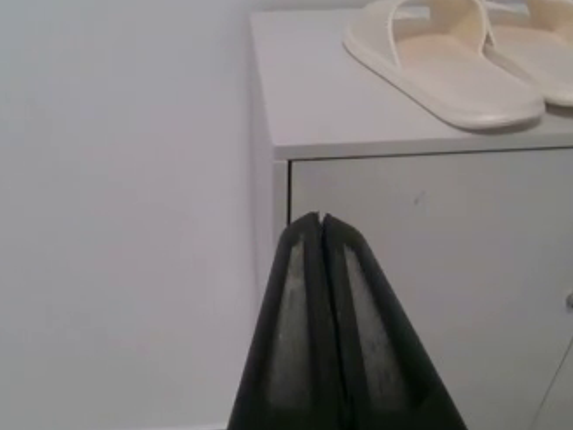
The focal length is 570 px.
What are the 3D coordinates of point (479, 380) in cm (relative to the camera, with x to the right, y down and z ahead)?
(15.4, 13.2, 44.6)

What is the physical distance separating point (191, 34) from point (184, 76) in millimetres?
39

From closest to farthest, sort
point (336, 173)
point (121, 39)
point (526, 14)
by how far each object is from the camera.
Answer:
point (336, 173)
point (526, 14)
point (121, 39)

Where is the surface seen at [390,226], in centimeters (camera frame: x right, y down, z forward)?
(6.1, 0.7, 34.0)

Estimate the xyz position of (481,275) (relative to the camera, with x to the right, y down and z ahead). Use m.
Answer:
(0.129, 0.041, 0.378)

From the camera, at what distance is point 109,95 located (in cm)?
53.8

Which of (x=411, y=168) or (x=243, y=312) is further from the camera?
(x=243, y=312)

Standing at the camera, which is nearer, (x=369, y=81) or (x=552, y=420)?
(x=369, y=81)

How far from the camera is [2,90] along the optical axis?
521 mm

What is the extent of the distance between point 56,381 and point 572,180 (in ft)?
2.183

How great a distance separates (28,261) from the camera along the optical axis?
625 millimetres

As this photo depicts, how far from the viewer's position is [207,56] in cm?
53.1

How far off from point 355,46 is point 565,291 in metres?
0.228

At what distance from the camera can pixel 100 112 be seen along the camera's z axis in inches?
21.49

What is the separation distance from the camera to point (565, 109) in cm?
34.6

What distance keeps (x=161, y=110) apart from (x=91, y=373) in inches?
15.20

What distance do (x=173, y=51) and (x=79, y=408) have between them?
0.521 meters

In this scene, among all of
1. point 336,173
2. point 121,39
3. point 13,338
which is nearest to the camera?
point 336,173

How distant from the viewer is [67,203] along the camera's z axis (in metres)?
0.592

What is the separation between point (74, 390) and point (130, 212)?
30.6 centimetres

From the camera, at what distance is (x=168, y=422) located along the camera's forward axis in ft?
2.654

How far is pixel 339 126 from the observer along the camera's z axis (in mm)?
318

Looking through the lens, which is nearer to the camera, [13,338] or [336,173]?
[336,173]
